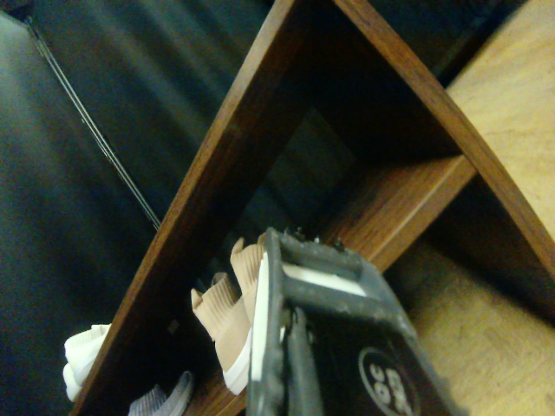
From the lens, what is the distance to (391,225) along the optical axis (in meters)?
0.170

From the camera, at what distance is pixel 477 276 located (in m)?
0.228

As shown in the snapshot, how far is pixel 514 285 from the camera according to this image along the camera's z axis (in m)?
0.191
